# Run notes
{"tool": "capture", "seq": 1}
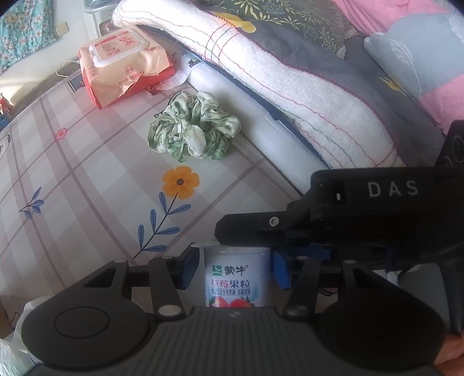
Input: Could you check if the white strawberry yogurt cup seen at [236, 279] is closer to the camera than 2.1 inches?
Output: no
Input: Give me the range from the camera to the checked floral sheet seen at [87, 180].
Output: around 8 inches
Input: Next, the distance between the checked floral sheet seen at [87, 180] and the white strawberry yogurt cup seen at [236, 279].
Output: around 7 inches
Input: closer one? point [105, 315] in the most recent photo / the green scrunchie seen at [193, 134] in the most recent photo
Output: point [105, 315] in the most recent photo
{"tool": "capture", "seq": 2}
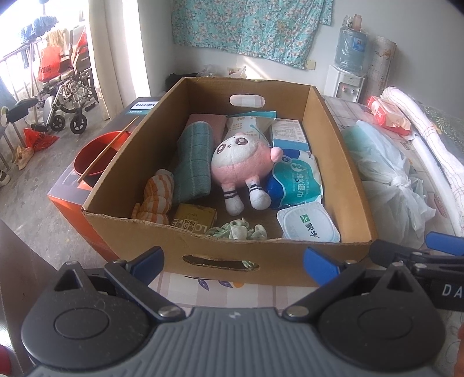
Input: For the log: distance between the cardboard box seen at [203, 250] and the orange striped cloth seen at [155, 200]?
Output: around 5 inches
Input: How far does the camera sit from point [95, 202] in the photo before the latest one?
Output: around 7 inches
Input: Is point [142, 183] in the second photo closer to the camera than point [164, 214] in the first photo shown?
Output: no
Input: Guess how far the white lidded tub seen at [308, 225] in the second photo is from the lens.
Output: around 9 inches
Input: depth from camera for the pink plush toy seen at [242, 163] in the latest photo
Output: around 11 inches
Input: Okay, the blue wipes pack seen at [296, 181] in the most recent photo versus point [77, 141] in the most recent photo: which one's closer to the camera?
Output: the blue wipes pack seen at [296, 181] in the most recent photo
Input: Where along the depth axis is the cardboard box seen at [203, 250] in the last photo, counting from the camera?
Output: around 7 inches
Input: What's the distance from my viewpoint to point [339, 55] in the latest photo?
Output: around 53 inches
